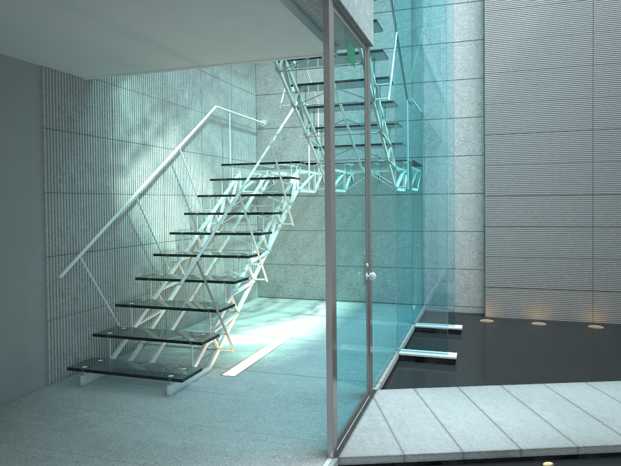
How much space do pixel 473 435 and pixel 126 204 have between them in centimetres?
279

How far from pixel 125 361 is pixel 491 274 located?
3666mm

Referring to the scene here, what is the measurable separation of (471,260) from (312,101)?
99.0 inches

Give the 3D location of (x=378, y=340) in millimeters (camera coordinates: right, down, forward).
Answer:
(433, 801, 3411)

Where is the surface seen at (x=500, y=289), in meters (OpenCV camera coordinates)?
(1.93, 0.76, 5.47)

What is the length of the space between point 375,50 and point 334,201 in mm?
1366

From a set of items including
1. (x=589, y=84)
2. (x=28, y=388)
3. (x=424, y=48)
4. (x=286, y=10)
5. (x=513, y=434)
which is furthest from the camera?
(x=589, y=84)

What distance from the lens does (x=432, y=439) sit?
2.55 metres

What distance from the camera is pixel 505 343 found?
14.8 feet

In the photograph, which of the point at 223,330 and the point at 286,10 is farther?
the point at 223,330

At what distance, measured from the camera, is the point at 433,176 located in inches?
156

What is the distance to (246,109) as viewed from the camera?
6.18m

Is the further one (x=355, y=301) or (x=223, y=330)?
(x=223, y=330)

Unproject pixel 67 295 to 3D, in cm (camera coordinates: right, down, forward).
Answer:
(-160, 53, 353)

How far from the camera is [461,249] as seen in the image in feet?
18.9

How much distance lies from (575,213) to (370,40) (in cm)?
325

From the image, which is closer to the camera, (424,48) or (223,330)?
(424,48)

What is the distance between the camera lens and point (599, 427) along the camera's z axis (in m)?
2.67

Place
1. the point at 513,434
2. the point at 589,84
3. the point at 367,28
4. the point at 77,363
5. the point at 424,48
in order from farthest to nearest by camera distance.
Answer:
the point at 589,84
the point at 424,48
the point at 77,363
the point at 367,28
the point at 513,434

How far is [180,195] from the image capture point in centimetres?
486

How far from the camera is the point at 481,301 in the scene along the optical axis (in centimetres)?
570

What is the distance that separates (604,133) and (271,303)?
3828mm

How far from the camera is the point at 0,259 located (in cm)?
307
